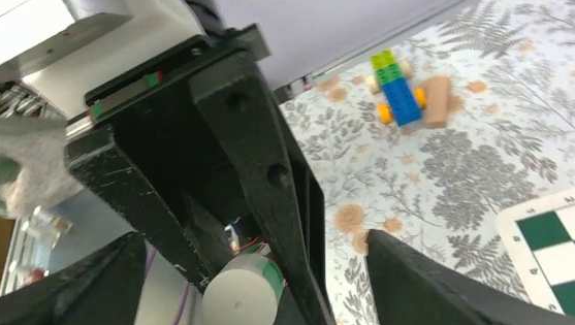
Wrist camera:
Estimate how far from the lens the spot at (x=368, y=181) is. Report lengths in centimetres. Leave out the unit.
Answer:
58.7
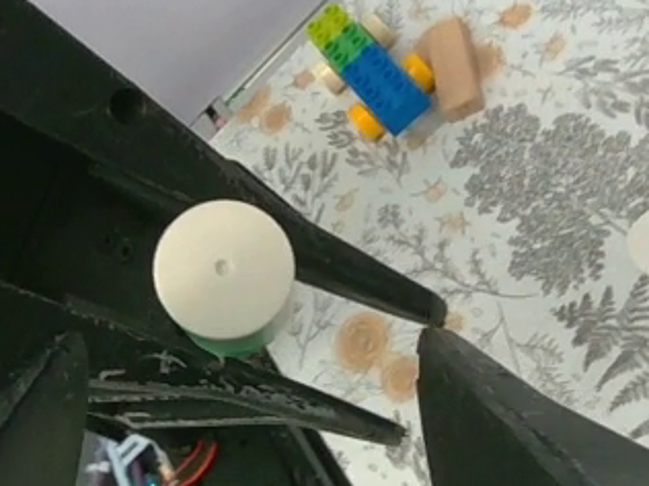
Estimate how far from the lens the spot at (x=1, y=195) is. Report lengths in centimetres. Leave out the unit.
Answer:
18.3
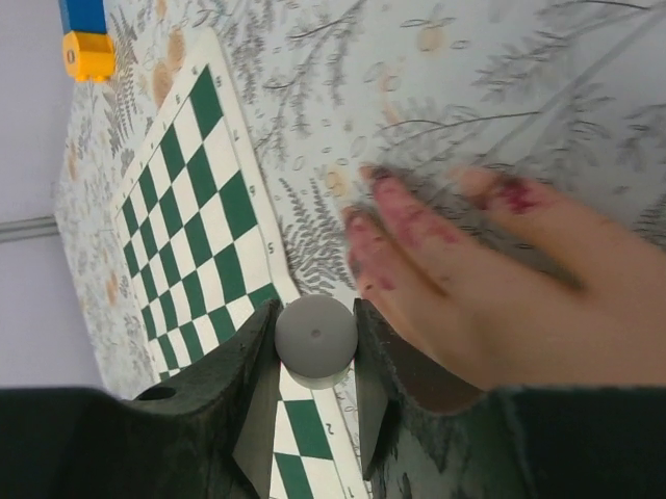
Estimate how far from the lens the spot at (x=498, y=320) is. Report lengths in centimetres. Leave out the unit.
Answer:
12.5
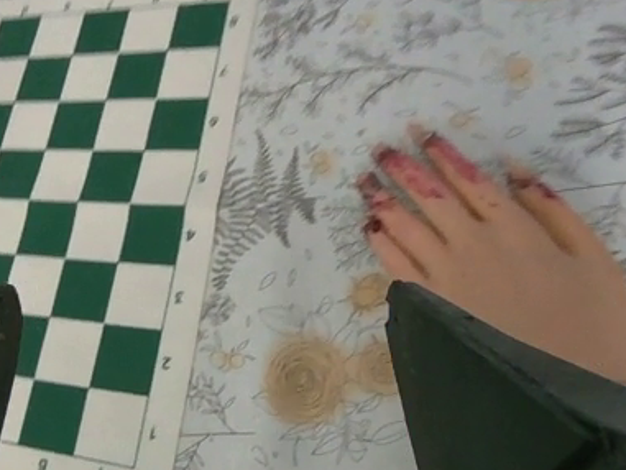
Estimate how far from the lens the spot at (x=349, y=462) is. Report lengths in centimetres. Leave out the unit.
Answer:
34.9
